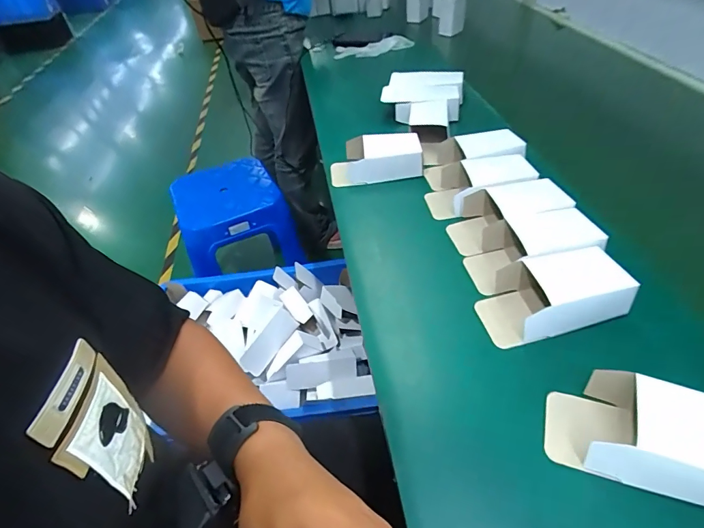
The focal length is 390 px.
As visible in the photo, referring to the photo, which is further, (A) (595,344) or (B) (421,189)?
(B) (421,189)

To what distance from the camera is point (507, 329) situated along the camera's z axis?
1.337 feet

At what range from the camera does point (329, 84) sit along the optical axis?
3.180 feet

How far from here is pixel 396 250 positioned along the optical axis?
0.519m

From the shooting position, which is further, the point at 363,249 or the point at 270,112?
the point at 270,112

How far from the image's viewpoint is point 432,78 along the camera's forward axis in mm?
815

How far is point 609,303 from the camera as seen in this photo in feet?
1.281

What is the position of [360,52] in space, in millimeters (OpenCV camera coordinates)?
(23, -574, 1064)

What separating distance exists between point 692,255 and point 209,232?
1.393m

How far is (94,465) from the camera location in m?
0.222

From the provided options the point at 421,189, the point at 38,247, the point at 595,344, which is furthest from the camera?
the point at 421,189

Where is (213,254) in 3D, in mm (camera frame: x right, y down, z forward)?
(-391, -28, 1101)

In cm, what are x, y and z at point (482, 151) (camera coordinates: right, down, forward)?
(19.7, -16.9, 59.1)

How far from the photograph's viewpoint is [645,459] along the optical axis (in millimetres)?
288

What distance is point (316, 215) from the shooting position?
4.900ft

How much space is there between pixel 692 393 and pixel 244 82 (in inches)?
50.79

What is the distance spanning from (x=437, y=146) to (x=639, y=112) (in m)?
0.844

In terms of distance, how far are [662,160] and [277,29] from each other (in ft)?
3.702

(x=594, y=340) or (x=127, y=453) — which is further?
(x=594, y=340)

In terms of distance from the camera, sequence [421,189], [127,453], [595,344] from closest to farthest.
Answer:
[127,453], [595,344], [421,189]

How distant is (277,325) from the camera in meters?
0.870

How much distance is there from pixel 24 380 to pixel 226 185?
1033 millimetres

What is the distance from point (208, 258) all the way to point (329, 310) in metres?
0.398
